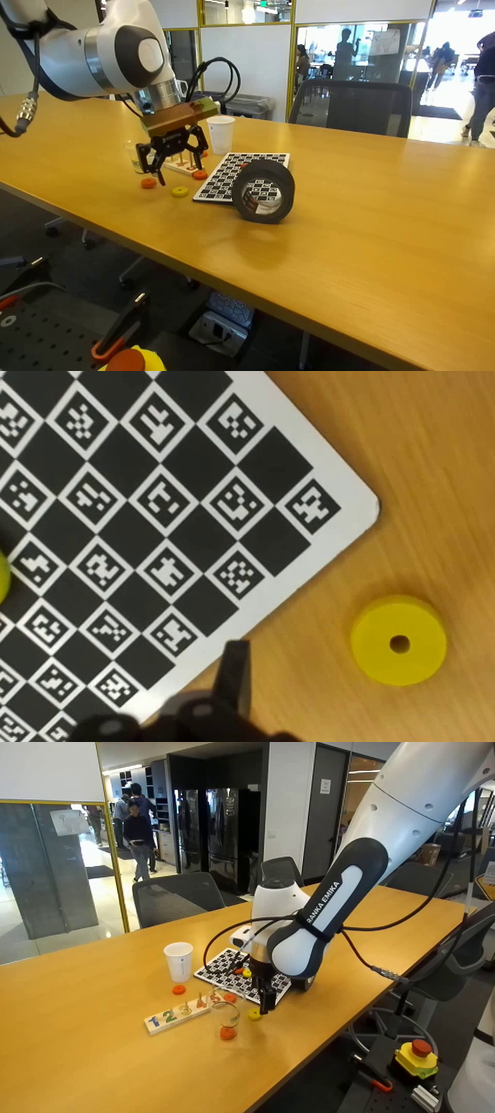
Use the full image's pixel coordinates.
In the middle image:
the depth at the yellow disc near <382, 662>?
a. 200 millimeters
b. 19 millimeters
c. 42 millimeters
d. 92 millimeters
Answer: a. 200 millimeters
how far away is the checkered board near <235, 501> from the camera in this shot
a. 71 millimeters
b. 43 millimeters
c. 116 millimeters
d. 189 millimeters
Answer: d. 189 millimeters
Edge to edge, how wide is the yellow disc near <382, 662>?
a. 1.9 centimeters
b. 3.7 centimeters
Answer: b. 3.7 centimeters
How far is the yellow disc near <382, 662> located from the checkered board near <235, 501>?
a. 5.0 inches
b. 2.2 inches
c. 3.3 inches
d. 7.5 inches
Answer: c. 3.3 inches
